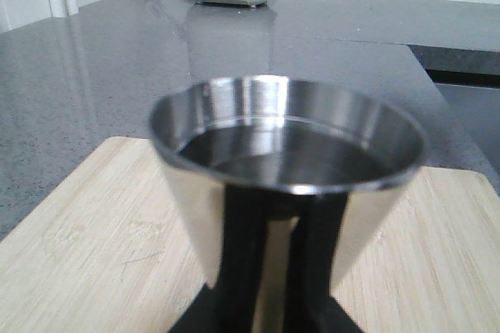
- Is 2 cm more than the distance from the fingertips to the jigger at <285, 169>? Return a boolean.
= false
